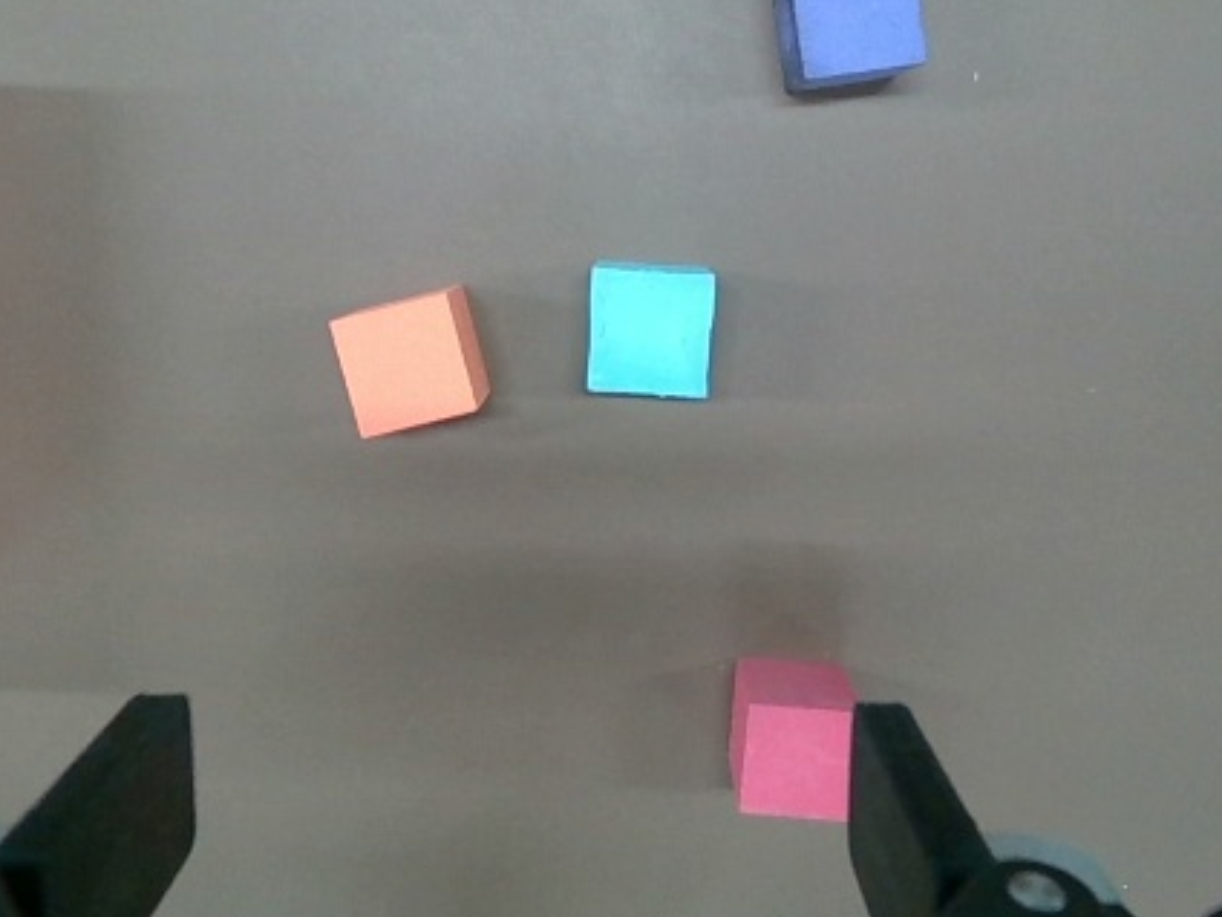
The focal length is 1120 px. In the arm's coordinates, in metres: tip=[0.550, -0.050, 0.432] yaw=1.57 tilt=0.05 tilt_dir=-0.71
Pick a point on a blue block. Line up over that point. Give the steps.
Blue block: at (649, 312)
Where the gripper would land: (600, 335)
Offset right in the image ≈ 0.024 m
Offset up in the image ≈ 0.011 m
Image right, in the arm's axes = (cos(yaw), sin(yaw)) = (cos(1.57), sin(1.57)) = (0.001, 1.000)
Image up, in the arm's axes = (-sin(yaw), cos(yaw)) = (-1.000, 0.001)
Move = offset right * image right + offset up * image up = 0.024 * (0.001, 1.000) + 0.011 * (-1.000, 0.001) = (-0.011, 0.024) m
Target = tip + move = (0.550, -0.050) + (-0.011, 0.024) = (0.539, -0.026) m
Length of the move = sqrt((-0.011)^2 + 0.024^2) = 0.026 m
Lined up already (within 0.02 m)? 0.026 >= 0.02, so no
